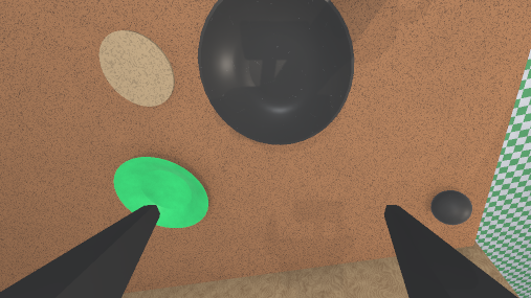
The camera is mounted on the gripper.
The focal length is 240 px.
**Which one's closer to the fingers, the coaster at 136,68 or the plate at 161,190?**
the coaster

**What distance is the bowl at 275,60 from the robot's fingertips? Measure in cm.**
~25.8 centimetres

**tool tip to the ball at 451,207, distance please
Measure in cm.**
~37.9 centimetres

**What's the sideways correction so the jaws line up with the spot at pixel 448,127? Measure in cm.**
22.8 centimetres right

**What's the approach distance from the fingertips to the spot at pixel 448,127? Measure in cm.**
~26.2 centimetres

